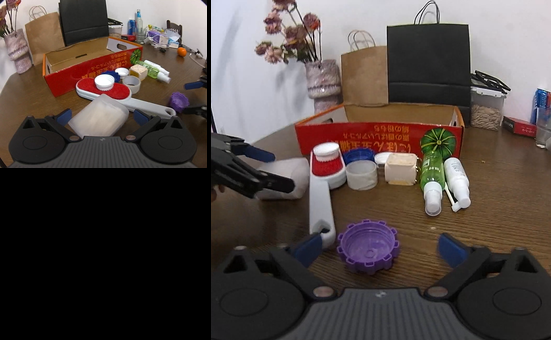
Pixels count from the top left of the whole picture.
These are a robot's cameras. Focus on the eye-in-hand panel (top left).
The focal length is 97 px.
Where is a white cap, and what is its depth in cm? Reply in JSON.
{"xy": [104, 82], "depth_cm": 19.2}
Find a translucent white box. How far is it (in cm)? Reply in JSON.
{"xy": [99, 121], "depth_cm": 13.3}
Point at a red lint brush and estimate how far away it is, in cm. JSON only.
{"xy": [116, 90], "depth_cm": 19.5}
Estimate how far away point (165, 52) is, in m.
0.452
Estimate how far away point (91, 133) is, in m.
0.120
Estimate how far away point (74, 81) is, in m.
0.229
